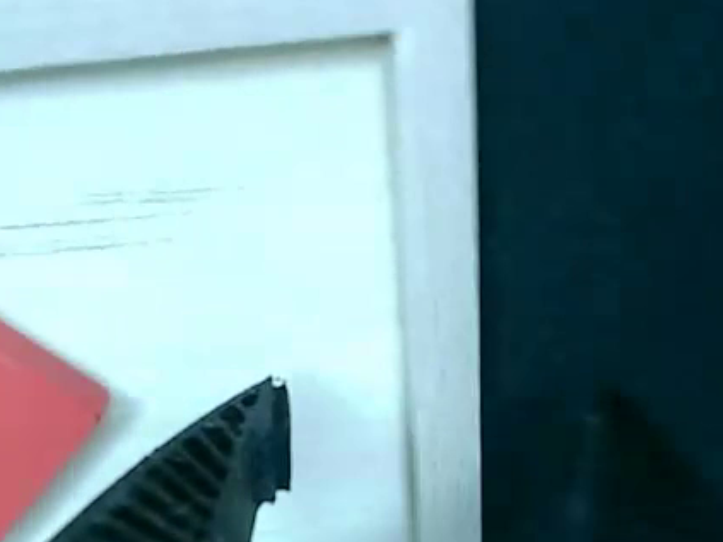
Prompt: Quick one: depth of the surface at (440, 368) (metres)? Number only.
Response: 0.14

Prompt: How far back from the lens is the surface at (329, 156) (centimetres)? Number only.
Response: 13

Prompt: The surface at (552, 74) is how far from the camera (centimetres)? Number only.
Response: 14

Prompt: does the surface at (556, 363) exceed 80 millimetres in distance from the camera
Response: yes

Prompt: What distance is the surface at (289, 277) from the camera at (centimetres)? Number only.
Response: 14

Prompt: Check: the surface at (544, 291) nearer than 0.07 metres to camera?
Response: no

